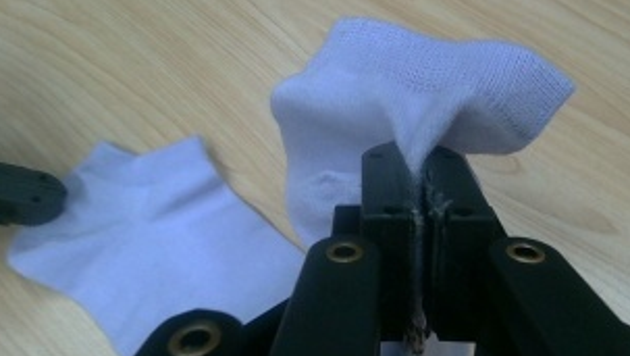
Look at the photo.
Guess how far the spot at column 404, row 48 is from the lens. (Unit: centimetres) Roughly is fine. about 10 centimetres
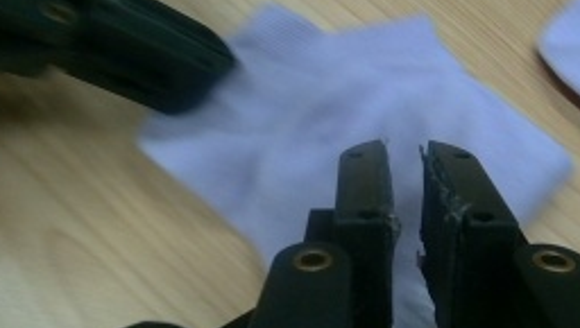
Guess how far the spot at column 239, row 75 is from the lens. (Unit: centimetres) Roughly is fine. about 16 centimetres
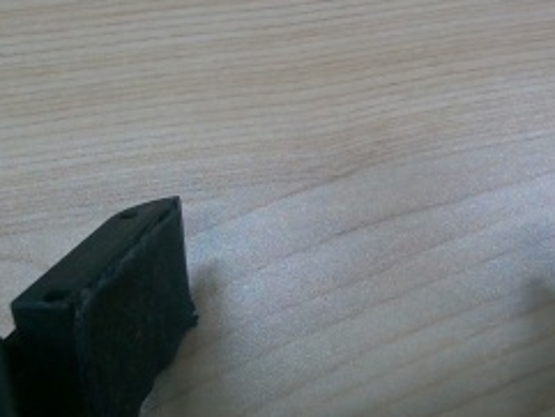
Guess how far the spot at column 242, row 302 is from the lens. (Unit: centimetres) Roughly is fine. about 10 centimetres
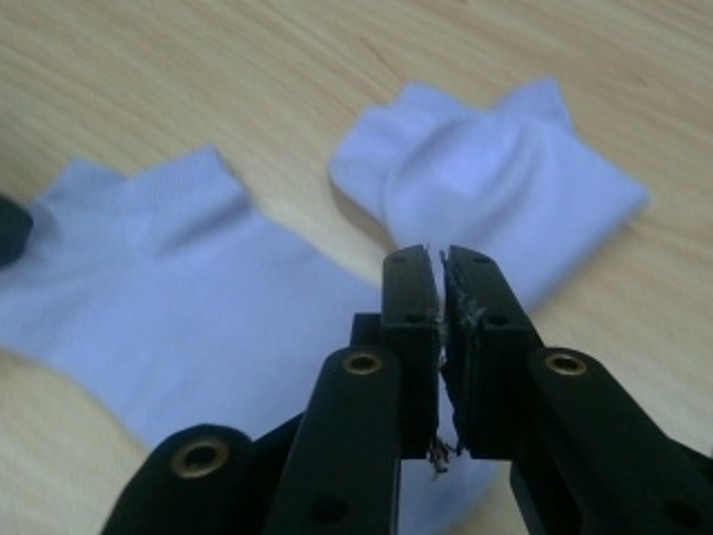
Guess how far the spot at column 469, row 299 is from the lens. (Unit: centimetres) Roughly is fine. about 8 centimetres
